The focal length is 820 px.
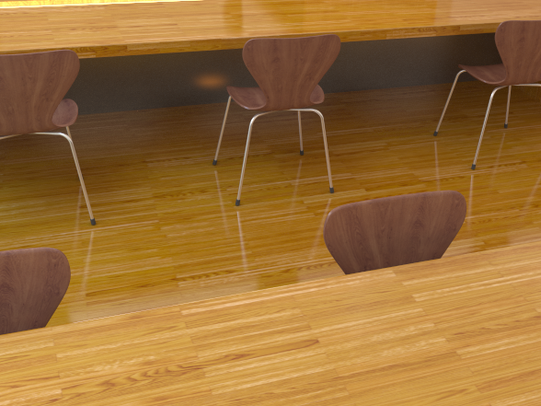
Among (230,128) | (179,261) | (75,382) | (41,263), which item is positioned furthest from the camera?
(230,128)

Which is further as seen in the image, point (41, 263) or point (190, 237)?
point (190, 237)

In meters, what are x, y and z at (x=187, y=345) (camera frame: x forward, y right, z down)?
(1.63, -0.16, 0.28)

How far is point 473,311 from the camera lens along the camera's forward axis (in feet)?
5.75

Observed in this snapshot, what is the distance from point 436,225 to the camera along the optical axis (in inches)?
80.7

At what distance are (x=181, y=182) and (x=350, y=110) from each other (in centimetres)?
113

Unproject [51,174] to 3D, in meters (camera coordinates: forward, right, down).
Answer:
(3.45, -0.91, -0.12)

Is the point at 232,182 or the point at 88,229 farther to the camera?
the point at 232,182

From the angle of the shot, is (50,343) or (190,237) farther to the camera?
(190,237)

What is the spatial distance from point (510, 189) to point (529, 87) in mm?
1174

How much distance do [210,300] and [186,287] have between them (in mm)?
1067

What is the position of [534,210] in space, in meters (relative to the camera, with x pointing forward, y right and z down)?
(3.35, 1.10, 0.03)

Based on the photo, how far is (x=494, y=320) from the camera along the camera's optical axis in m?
1.73

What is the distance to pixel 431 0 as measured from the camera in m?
3.85

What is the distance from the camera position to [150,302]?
273cm

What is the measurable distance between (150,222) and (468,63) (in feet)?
7.46

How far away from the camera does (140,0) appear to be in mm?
3671

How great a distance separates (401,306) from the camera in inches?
69.4

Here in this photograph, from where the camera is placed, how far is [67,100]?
3.14m

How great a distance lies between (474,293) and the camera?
181 centimetres

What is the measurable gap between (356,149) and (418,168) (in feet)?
1.03

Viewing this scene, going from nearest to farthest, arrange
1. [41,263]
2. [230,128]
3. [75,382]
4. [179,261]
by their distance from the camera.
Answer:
[75,382] < [41,263] < [179,261] < [230,128]

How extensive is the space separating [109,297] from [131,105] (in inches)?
59.7
